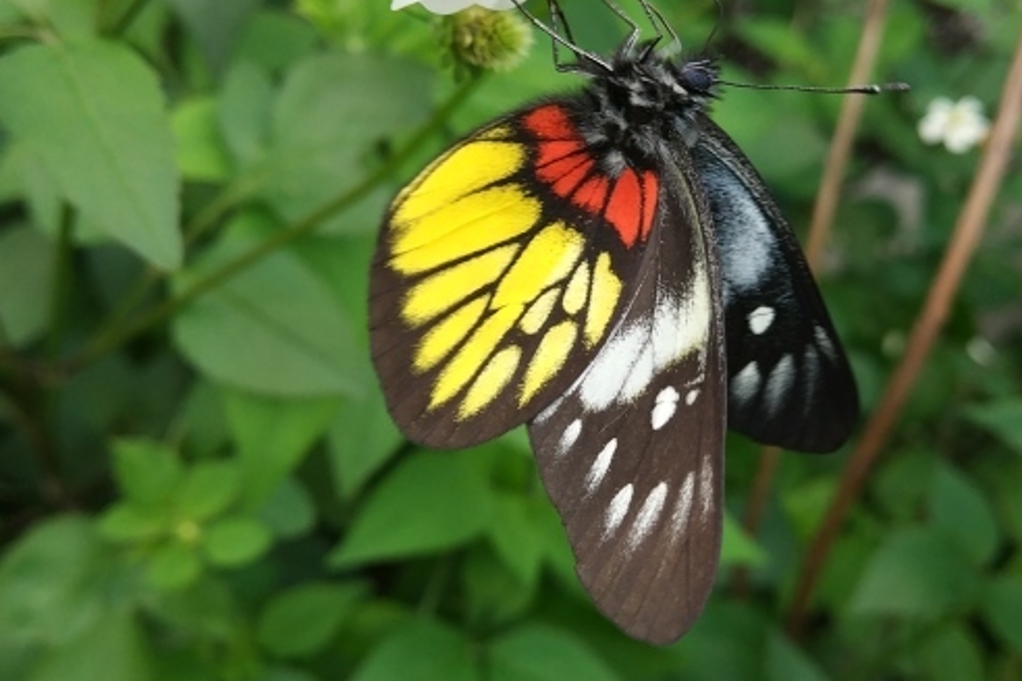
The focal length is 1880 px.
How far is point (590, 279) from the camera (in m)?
0.159
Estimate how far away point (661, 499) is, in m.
0.150
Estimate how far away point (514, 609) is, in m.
0.221
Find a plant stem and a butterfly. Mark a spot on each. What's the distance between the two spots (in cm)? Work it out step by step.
Plant stem: pixel (1000, 131), depth: about 24.1 cm
Butterfly: pixel (609, 320), depth: about 15.6 cm
Offset across the image: about 5.6 cm
Depth offset = 24.1 - 15.6 = 8.5 cm
Straight-line distance = sqrt(offset across the image^2 + depth offset^2) = sqrt(5.6^2 + 8.5^2) = 10.2 cm
